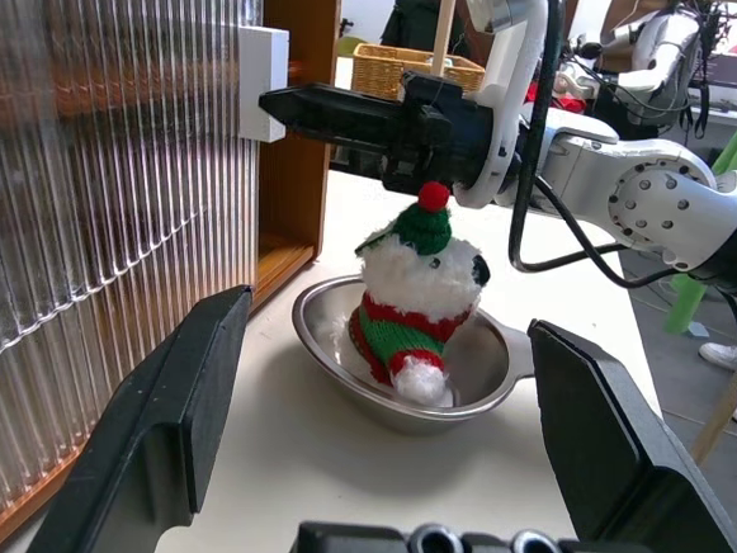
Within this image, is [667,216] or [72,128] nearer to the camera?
[72,128]

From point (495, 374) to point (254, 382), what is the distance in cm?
14.2

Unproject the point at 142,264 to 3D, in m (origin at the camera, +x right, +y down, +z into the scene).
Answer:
(-0.098, -0.005, 0.216)

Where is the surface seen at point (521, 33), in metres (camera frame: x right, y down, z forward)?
(0.070, -0.111, 0.230)

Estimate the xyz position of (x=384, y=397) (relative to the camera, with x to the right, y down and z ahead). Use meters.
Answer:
(0.008, 0.061, 0.250)

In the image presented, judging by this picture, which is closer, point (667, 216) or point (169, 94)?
point (169, 94)

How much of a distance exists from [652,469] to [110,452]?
0.071m

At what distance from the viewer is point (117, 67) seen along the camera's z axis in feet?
0.578

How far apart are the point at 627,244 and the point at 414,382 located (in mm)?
146

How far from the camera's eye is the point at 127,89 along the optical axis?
0.601 feet

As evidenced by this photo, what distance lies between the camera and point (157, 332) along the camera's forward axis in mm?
240

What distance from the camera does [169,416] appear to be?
2.59 inches

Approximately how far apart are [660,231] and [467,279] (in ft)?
0.353

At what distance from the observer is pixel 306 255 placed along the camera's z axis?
405 millimetres

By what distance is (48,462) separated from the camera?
19.7 cm

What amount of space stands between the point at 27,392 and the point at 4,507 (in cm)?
4.7

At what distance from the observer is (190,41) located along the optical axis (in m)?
0.209

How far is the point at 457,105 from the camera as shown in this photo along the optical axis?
245 millimetres

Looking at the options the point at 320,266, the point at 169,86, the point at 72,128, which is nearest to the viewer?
the point at 72,128

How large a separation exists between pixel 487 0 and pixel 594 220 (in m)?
0.129

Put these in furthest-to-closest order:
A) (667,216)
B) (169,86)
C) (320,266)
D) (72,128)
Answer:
(320,266) > (667,216) > (169,86) > (72,128)

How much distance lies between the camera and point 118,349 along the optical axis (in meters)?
0.216

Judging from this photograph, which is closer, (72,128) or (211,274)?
(72,128)
